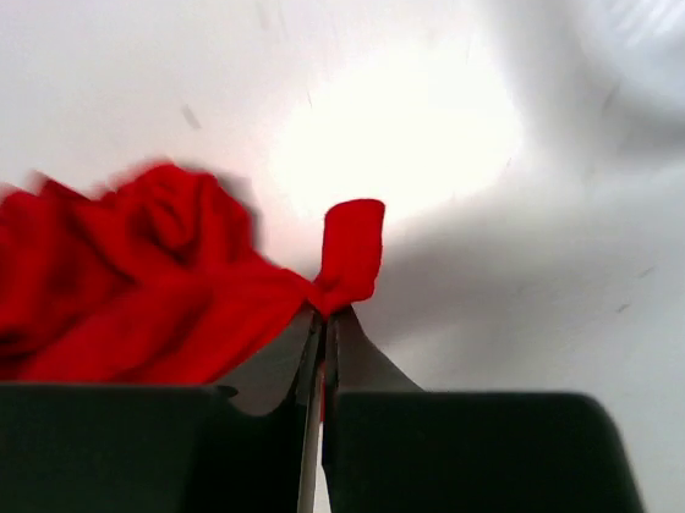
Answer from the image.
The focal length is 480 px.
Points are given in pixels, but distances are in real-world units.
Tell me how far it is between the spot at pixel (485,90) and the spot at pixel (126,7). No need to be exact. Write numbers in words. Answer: Twenty-two centimetres
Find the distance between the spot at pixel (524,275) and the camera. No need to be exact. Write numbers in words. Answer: Twenty-six centimetres
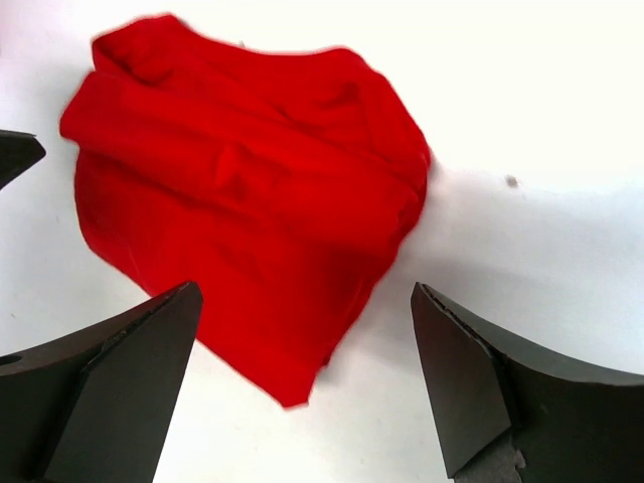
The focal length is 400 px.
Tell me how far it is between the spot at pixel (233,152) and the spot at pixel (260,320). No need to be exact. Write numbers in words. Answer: Eleven centimetres
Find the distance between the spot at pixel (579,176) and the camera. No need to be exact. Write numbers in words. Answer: Twenty-two centimetres
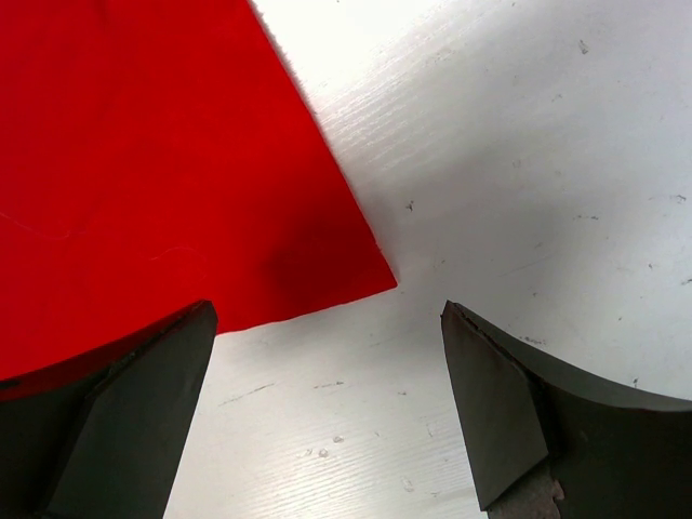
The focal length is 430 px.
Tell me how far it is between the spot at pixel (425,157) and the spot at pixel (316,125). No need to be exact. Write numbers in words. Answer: Four centimetres
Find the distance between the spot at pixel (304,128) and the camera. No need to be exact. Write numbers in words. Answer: Fifteen centimetres
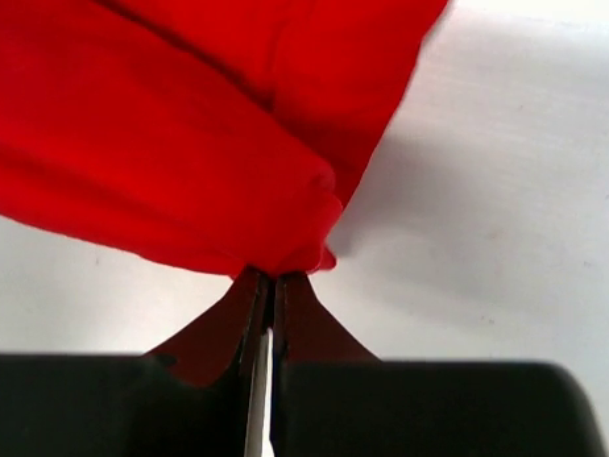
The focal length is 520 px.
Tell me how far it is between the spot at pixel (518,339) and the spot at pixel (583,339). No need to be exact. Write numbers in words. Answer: Three centimetres
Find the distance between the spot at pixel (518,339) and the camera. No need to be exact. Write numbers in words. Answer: Twenty-nine centimetres
